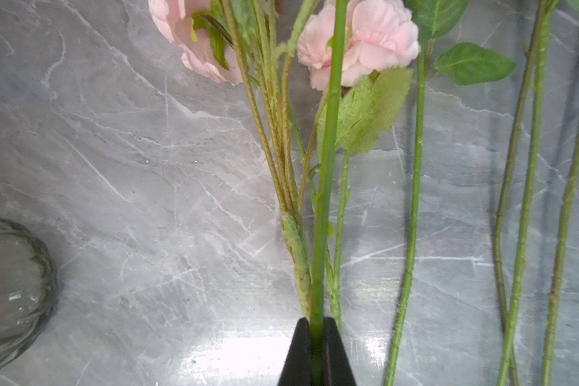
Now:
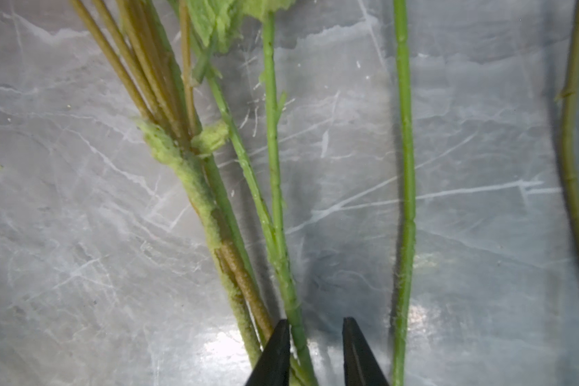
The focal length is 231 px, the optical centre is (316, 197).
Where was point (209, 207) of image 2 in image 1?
[300, 249]
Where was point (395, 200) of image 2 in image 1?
[402, 257]
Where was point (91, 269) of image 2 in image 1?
[189, 275]
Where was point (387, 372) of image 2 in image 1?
[385, 367]
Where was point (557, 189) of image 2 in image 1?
[491, 265]
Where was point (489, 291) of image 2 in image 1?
[450, 320]
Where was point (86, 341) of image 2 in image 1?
[174, 328]
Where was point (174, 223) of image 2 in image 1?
[258, 251]
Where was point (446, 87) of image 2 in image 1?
[437, 196]
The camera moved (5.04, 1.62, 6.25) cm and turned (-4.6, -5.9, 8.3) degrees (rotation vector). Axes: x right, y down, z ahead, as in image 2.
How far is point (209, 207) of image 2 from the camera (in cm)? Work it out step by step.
Match in image 1: (300, 249)
Lens distortion: small
Without the rotation = (300, 249) rotated by (4.6, 5.9, -8.3) degrees = (330, 230)
Parallax in x = 330 - 209 = 121 px
Pixels from centre = 330 - 316 = 14 px
Depth = (focal length × move right - pixels from centre × move ahead) / parallax = (231 × 5.04 - 14 × 6.25) / 121 = (1164.24 - 87.5) / 121 = 1076.74 / 121 = 8.9 cm
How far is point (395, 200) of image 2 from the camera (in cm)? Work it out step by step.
Match in image 1: (402, 257)
Lens distortion: small
Without the rotation = (402, 257) rotated by (4.6, 5.9, -8.3) degrees = (435, 225)
Parallax in x = 435 - 395 = 40 px
Pixels from centre = 435 - 316 = 119 px
Depth = (focal length × move right - pixels from centre × move ahead) / parallax = (231 × 5.04 - 119 × 6.25) / 40 = (1164.24 - 743.75) / 40 = 420.49 / 40 = 10.5 cm
